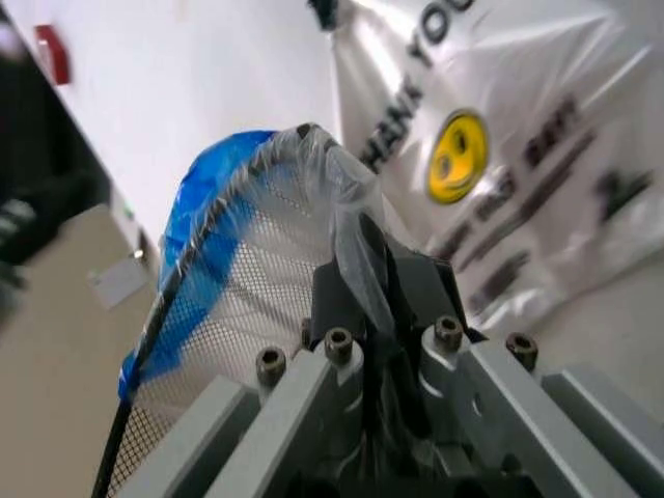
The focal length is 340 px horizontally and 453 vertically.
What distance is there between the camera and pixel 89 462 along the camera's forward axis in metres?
1.737

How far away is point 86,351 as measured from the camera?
1929 millimetres

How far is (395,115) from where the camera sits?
0.436 m

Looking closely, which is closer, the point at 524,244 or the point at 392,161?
the point at 524,244

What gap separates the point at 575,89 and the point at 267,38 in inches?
16.49

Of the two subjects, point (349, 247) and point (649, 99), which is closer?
point (349, 247)

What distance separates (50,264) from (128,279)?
420mm

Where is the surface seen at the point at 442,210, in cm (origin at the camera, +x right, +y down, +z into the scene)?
(14.6, -3.9, 42.9)

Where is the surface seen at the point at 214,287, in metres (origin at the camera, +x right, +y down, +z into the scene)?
(-0.071, 0.017, 0.211)

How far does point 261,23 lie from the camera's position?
1.722 feet

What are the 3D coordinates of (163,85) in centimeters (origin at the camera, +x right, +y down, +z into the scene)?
(-35.9, -27.1, 73.2)

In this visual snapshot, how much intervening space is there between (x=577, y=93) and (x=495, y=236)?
0.140 metres

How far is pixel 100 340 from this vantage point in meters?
1.984

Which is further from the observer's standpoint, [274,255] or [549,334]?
[549,334]

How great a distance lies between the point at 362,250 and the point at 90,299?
2438 mm

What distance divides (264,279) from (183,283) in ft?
0.177

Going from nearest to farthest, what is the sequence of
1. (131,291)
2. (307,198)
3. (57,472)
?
(307,198) → (57,472) → (131,291)

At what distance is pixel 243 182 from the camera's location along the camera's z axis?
177 millimetres

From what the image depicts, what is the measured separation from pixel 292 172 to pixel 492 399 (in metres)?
0.114

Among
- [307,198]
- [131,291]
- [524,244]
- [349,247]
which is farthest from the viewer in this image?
[131,291]

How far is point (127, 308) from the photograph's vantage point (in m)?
2.131

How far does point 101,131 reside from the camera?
1.000 metres

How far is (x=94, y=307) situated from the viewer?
204.4 centimetres
